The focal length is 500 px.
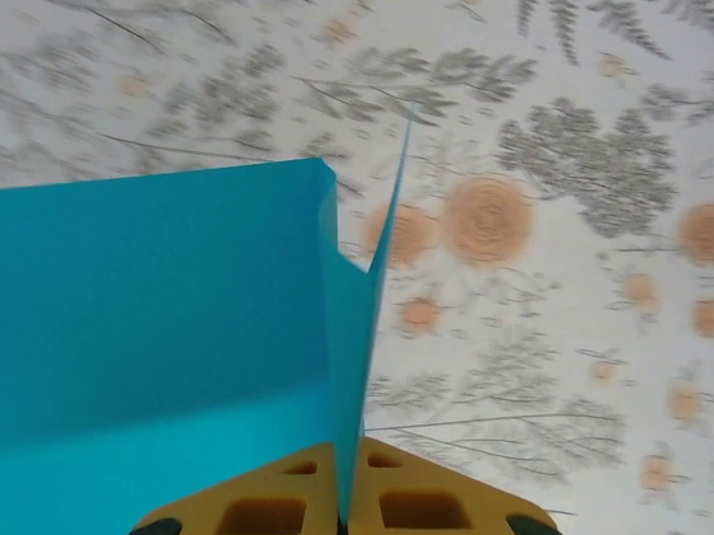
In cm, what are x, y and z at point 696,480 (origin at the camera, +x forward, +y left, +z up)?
(24.0, -16.0, -10.1)

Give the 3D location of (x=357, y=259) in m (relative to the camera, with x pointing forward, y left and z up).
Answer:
(0.232, 0.000, 0.003)

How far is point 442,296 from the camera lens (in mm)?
234

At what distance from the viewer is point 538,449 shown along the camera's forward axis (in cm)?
23.6

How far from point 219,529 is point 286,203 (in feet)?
0.590

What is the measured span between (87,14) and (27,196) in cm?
8.8

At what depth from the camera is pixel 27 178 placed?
22.3 cm

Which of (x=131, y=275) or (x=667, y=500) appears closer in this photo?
(x=131, y=275)

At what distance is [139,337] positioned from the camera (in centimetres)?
21.6

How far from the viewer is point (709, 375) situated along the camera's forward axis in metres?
0.241

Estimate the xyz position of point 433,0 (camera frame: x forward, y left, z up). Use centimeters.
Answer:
(23.4, -3.5, 12.3)

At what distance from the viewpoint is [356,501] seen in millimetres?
67

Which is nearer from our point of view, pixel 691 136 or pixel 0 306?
pixel 0 306

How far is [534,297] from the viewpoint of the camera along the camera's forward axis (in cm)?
23.6

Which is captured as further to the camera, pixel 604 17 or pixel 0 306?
pixel 604 17

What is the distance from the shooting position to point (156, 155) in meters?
0.227

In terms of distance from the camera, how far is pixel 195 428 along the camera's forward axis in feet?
0.704

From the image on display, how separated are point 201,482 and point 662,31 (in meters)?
0.294

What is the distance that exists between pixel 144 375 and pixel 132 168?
0.310ft

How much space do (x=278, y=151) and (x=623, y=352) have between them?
0.186 metres

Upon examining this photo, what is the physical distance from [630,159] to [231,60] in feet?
0.626
